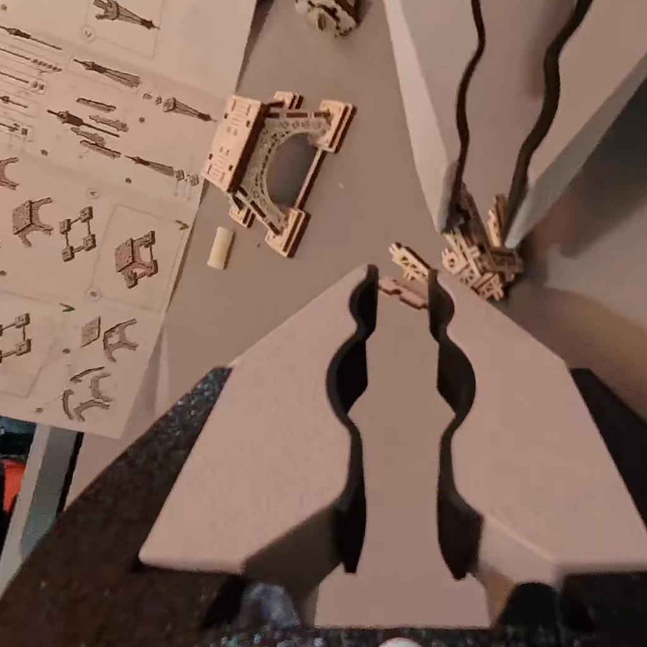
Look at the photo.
> Point x=582, y=302 or the small white cylinder at x=221, y=246: which one is farther away from the camera?
A: point x=582, y=302
B: the small white cylinder at x=221, y=246
B
> Find the distance between the small white cylinder at x=221, y=246 and point x=403, y=565.
A: 224 millimeters
B: 431 millimeters
A
> What is the range offset of point x=245, y=270 behind point x=403, y=565?
A: 139 millimeters
B: 87 millimeters
C: 35 millimeters
D: 55 millimeters
A
